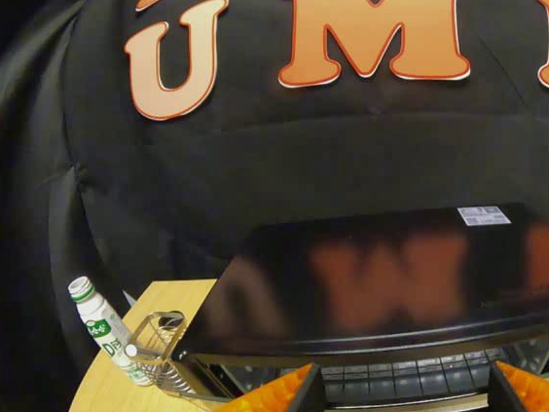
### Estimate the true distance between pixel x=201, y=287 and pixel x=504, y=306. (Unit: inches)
About 24.0 inches.

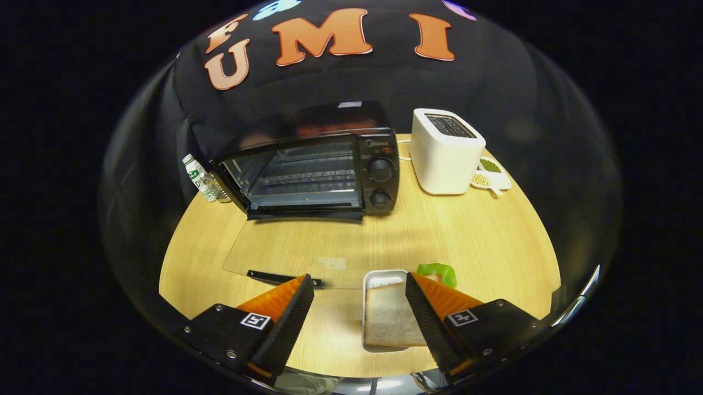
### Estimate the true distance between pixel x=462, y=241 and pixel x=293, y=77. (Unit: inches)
About 30.7 inches.

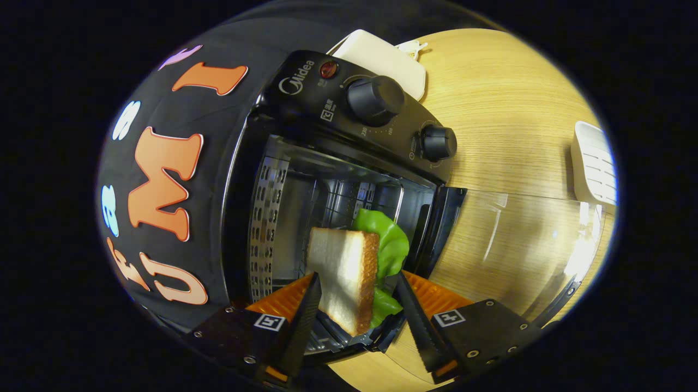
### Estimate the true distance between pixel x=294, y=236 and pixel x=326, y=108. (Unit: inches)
About 10.7 inches.

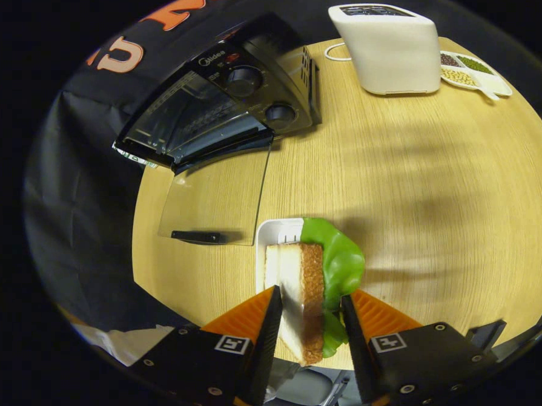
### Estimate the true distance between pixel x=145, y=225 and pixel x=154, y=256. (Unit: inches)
About 5.6 inches.

